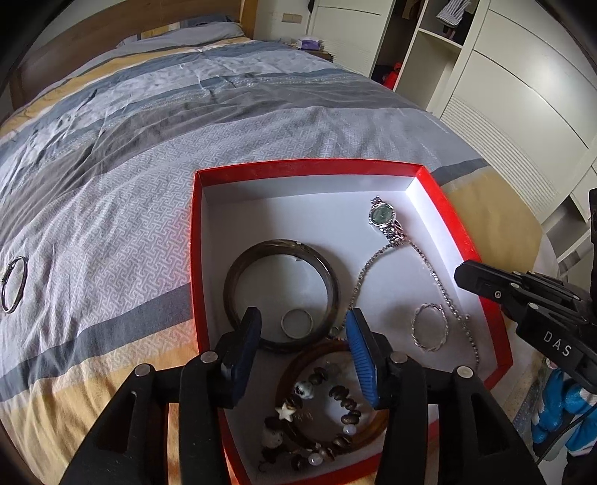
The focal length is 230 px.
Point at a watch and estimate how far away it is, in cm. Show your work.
Position in the image: (382, 214)
Endpoints: (371, 205), (407, 240)
Size in pixels = √((407 − 371)² + (240 − 205)²) = 50 px
Real size ≈ 4.4 cm
Distance = focal length × real size ÷ size in pixels = 230 × 4.4 ÷ 50 = 20.2 cm
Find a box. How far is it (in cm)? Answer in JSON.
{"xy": [313, 202], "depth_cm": 19.3}
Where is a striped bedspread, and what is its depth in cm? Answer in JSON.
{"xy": [256, 102], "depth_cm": 29.0}
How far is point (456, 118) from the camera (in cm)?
80.7
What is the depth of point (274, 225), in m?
0.176
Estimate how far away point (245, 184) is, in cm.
16.7
